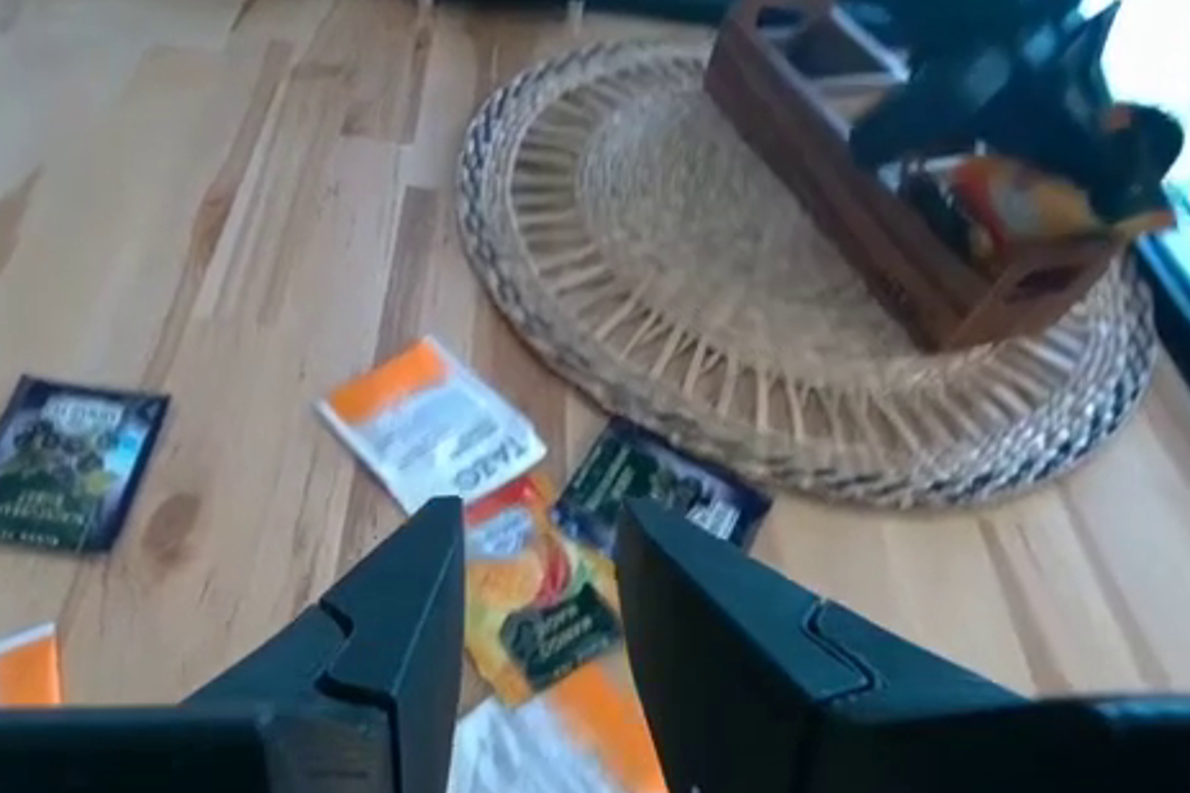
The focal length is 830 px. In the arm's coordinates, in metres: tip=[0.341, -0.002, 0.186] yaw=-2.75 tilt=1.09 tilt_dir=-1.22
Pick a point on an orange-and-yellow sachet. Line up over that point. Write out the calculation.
Orange-and-yellow sachet: pixel (996, 193)
Where the gripper would land: below the image
Offset right in the image ~ 0.233 m
Offset up in the image ~ 0.255 m
Image right, in the arm's axes = (cos(yaw), sin(yaw)) = (cos(-2.75), sin(-2.75)) = (-0.924, -0.382)
Image up, in the arm's axes = (-sin(yaw), cos(yaw)) = (0.382, -0.924)
Move = offset right * image right + offset up * image up = 0.233 * (-0.924, -0.382) + 0.255 * (0.382, -0.924) = (-0.118, -0.325) m
Target = tip + move = (0.341, -0.002) + (-0.118, -0.325) = (0.223, -0.327) m
Length of the move = sqrt((-0.118)**2 + (-0.325)**2) = 0.346 m
Lined up before the move (within 0.02 m)? 0.346 >= 0.02, so no
